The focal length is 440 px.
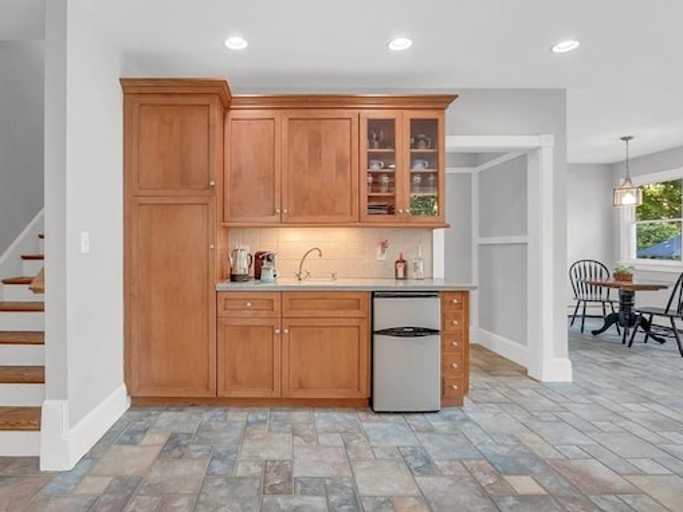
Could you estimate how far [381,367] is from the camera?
3239 mm

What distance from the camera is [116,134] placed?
9.77ft

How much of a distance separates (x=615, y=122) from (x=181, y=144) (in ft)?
15.9

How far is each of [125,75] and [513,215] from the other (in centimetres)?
388

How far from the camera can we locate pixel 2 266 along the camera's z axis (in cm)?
319

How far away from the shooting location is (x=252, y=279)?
361 cm

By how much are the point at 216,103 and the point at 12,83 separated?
69.2 inches

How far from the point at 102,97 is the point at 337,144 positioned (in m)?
1.72

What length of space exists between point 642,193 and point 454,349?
18.9 ft

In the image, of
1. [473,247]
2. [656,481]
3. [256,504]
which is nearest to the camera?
[256,504]

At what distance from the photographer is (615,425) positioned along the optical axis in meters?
3.14

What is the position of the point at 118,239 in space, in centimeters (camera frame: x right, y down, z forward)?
(-159, -12, 303)

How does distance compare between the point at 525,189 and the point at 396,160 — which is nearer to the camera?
the point at 396,160

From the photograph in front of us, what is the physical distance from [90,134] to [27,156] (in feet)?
5.08

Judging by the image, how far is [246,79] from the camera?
3.65 m

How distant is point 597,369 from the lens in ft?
15.0

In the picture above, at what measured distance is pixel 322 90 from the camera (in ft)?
12.5

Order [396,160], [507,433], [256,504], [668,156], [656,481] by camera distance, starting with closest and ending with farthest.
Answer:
[256,504] → [656,481] → [507,433] → [396,160] → [668,156]

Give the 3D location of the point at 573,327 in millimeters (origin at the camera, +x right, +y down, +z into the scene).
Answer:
(3434, 1062, 6930)

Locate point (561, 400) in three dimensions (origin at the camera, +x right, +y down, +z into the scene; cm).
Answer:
(170, 112, 363)

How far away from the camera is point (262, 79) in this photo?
366 cm

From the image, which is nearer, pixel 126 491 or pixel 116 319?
pixel 126 491

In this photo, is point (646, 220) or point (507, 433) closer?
point (507, 433)
